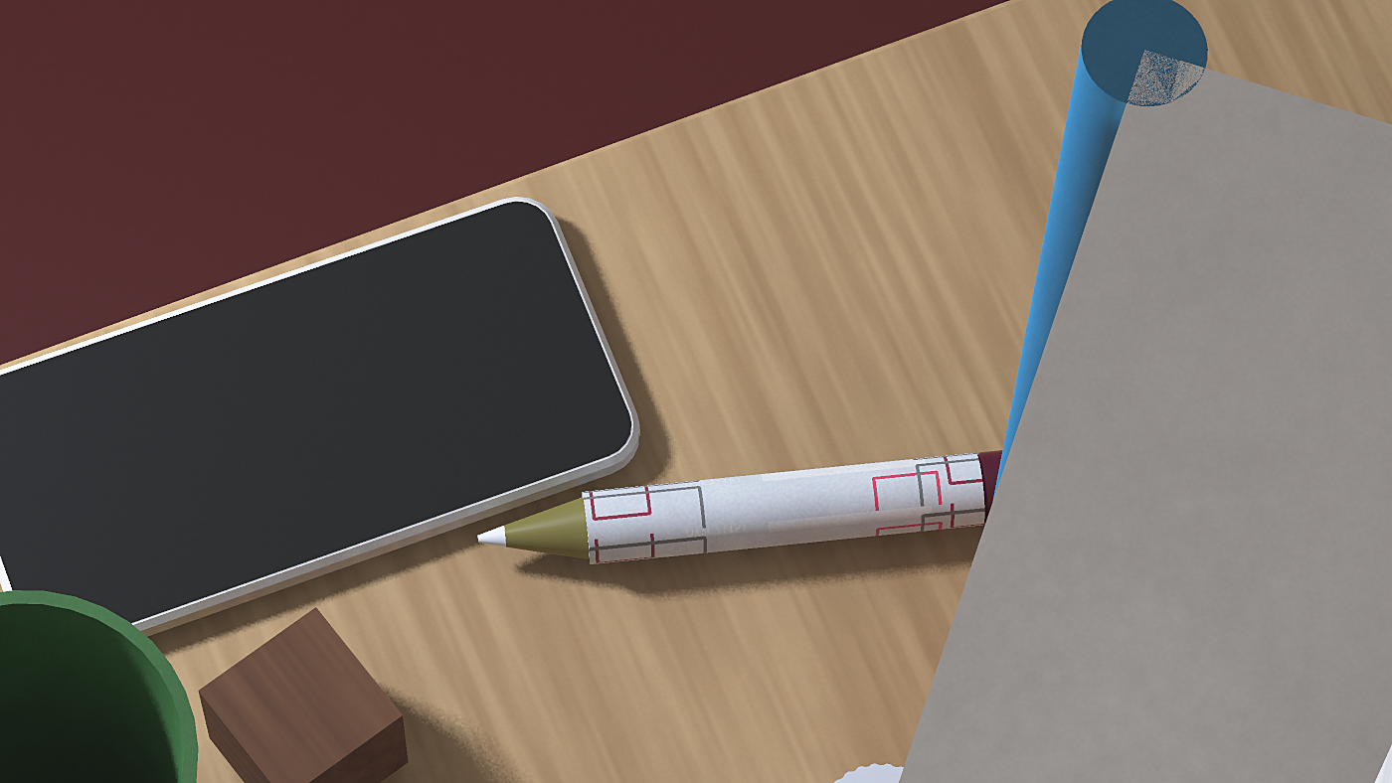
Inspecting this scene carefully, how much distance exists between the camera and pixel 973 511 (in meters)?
1.149

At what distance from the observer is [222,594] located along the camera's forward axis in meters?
1.144

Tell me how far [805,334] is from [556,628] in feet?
0.317

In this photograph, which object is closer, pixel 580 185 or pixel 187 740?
pixel 187 740

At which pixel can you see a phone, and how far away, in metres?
[309,420], 1.161 metres

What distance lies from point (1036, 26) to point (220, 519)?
24.0 cm

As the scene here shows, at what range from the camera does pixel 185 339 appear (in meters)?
1.169

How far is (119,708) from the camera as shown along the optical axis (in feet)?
3.488

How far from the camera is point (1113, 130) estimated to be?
68.7cm

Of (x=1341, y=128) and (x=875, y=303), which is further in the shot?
(x=875, y=303)

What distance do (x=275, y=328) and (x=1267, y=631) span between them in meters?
0.553

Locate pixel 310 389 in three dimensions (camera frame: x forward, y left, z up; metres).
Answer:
(1.164, 0.092, 0.001)

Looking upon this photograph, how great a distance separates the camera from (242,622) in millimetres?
1150

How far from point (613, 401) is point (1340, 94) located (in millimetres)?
200

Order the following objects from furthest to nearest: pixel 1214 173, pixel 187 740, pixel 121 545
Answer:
pixel 121 545 → pixel 187 740 → pixel 1214 173

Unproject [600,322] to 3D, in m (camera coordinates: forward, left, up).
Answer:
(1.181, 0.023, 0.017)

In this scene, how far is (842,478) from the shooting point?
1.148 metres

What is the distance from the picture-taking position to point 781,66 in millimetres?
2144
